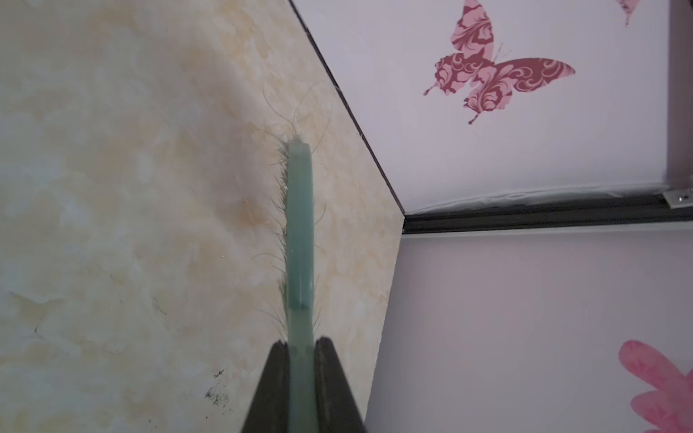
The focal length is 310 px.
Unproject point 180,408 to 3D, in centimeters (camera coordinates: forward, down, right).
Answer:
(24.1, 14.0, -13.1)

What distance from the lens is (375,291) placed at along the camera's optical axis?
0.526 metres

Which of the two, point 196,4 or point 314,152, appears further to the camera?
point 314,152

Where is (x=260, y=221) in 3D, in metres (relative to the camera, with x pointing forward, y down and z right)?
(0.324, 0.004, -0.094)

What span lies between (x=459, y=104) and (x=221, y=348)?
480 millimetres

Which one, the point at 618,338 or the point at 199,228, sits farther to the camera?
the point at 618,338

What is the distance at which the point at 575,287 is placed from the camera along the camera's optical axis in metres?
0.535

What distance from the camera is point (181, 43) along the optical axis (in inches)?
10.00

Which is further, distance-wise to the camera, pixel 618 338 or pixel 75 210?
pixel 618 338

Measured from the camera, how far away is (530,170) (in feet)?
1.935

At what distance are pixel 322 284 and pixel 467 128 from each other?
0.359 meters

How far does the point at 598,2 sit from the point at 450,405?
1.729ft

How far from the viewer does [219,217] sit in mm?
279

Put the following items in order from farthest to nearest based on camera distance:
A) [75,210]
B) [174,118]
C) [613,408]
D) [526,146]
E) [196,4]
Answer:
1. [526,146]
2. [613,408]
3. [196,4]
4. [174,118]
5. [75,210]

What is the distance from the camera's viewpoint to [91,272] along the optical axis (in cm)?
19.0

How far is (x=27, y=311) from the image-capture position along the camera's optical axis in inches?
6.38

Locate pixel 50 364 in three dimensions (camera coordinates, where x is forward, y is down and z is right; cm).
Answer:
(17.2, 8.4, -17.9)

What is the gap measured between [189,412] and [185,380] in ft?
0.079

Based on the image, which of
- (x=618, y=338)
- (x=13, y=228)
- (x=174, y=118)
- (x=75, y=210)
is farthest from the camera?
(x=618, y=338)

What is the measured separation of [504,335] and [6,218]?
1.963ft

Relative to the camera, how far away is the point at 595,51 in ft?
1.409

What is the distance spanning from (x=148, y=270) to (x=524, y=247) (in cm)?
59.6

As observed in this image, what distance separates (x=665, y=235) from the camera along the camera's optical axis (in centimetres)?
52.9
